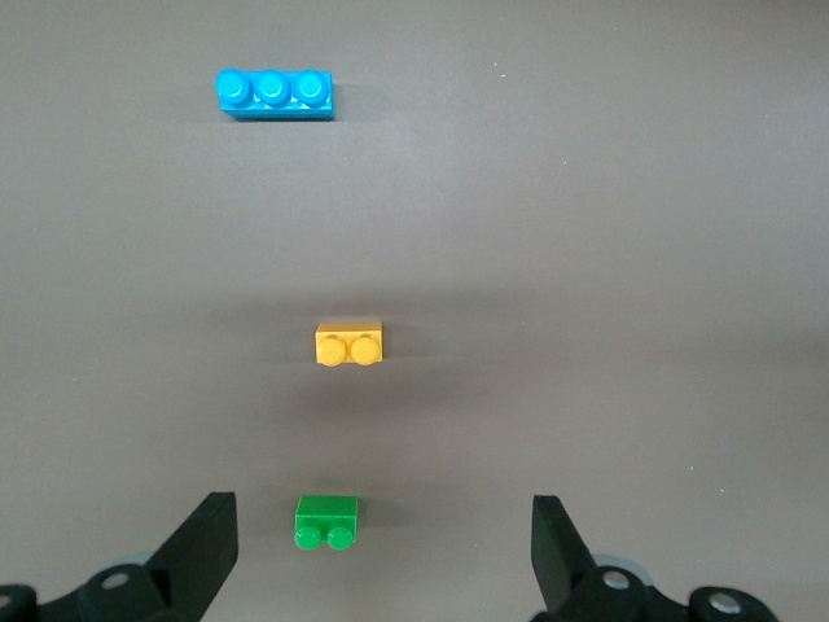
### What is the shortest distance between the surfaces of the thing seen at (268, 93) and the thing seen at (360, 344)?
About 7.4 in

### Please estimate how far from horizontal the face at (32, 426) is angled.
About 0°

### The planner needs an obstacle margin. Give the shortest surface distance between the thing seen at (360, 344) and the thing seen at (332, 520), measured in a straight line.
About 6.4 in

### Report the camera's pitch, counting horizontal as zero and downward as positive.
About 77°

